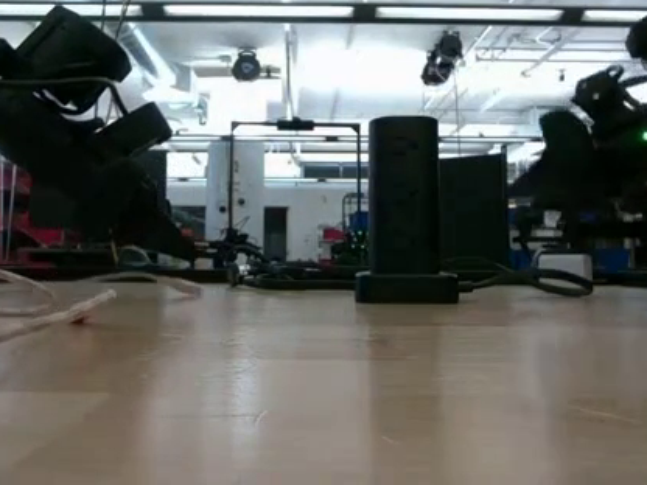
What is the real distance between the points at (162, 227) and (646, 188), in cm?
47.7
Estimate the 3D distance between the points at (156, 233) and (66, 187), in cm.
8.1
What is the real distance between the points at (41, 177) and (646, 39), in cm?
52.7
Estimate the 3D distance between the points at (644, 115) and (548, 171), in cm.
9.1
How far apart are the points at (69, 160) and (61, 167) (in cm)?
0.8
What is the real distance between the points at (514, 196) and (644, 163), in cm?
11.6
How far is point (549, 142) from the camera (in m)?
0.438
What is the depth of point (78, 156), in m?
0.415
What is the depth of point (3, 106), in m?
0.399
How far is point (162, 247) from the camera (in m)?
0.436
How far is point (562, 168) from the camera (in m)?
0.426
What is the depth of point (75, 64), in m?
0.416
